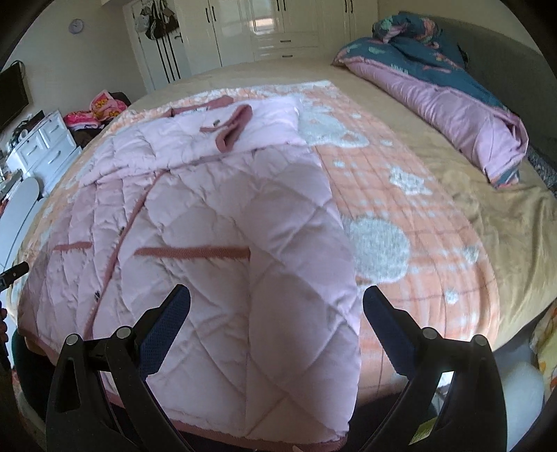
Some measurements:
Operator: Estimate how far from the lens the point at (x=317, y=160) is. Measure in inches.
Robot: 11.6 inches or so.
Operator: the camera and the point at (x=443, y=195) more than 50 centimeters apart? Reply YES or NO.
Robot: NO
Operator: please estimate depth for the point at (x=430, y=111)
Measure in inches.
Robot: Roughly 16.0 inches from the viewpoint.
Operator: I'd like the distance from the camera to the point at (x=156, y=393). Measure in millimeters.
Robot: Around 119 millimeters.
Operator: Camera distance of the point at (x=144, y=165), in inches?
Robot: The camera is 12.6 inches from the point at (x=144, y=165).
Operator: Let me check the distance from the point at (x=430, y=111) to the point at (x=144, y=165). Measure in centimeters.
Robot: About 69.6 centimeters.
